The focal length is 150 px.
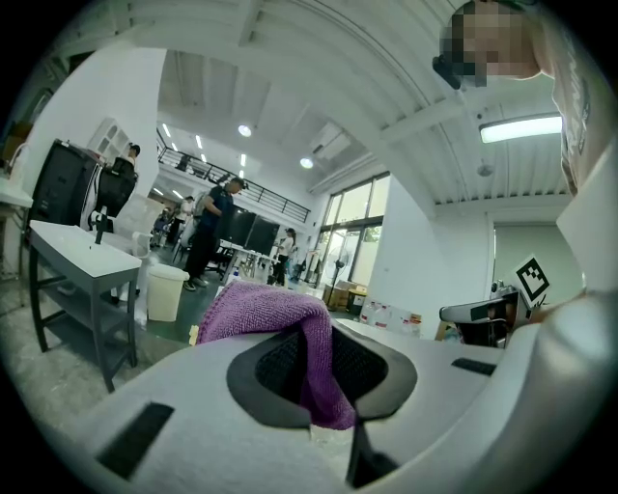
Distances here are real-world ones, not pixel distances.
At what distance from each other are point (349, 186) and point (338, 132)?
2.339 meters

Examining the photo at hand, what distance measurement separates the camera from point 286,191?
22.397 ft

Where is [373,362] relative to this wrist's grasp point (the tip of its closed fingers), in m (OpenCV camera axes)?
(0.021, 0.004, -0.052)

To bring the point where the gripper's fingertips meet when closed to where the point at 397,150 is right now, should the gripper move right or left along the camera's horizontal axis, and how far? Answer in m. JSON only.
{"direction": "right", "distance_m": 1.104}

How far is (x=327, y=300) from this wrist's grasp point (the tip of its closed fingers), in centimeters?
337.5

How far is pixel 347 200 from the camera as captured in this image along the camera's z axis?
5.808m

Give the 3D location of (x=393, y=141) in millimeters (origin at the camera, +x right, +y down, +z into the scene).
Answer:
(951, -1264, 1401)

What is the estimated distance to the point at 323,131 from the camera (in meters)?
4.263

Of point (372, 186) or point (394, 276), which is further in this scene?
point (372, 186)

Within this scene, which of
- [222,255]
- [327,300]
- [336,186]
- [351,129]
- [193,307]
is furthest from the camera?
[336,186]

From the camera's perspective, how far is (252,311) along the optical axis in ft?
0.248

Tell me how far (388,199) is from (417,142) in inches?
92.29

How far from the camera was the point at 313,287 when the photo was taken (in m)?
5.288

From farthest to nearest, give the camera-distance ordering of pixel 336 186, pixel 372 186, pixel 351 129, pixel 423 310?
pixel 336 186 > pixel 372 186 > pixel 423 310 > pixel 351 129

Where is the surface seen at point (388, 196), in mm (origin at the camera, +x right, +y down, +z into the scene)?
(2106, -1417, 3754)

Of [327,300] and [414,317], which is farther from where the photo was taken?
[327,300]

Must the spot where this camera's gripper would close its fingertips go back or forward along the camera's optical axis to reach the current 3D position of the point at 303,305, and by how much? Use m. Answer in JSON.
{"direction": "back", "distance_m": 0.026}

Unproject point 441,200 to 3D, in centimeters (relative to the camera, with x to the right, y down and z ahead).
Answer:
(250.6, -90.8, 225.6)

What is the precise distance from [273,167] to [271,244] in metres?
5.790

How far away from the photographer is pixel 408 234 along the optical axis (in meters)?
2.916

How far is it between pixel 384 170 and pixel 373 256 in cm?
314.4

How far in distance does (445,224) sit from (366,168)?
3.555m

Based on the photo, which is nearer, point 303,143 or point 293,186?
point 303,143

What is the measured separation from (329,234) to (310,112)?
15.104ft

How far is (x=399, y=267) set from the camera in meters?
2.876

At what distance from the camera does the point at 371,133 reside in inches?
54.42

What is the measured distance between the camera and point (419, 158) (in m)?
1.704
